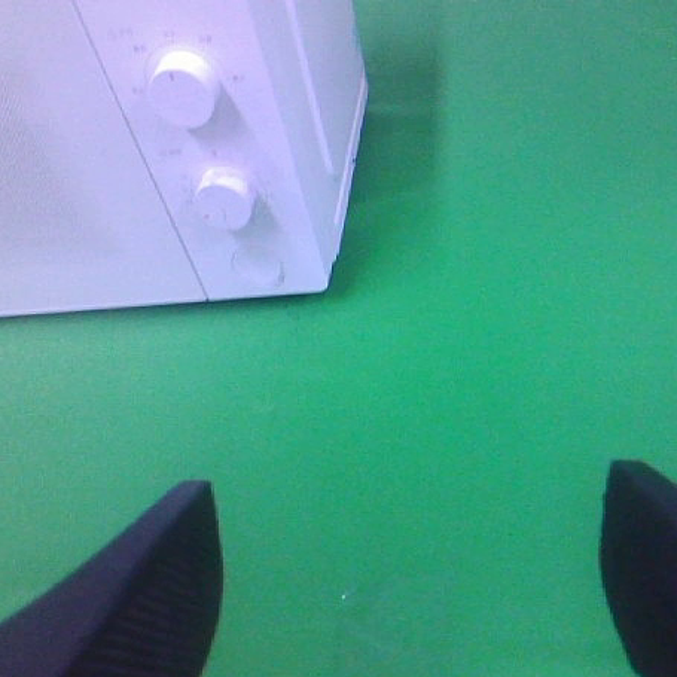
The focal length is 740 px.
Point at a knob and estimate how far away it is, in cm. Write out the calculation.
Pixel: (182, 81)
Opposite edges: (171, 124), (195, 52)
Span in the image = sqrt((195 - 171)^2 + (124 - 52)^2) = 76 px
Physical span ≈ 4.1 cm
Distance from the camera = focal length * physical span / span in the image = 740 * 4.1 / 76 = 39.9 cm
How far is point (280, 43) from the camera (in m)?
0.439
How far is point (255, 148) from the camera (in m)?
0.450
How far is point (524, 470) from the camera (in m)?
0.425
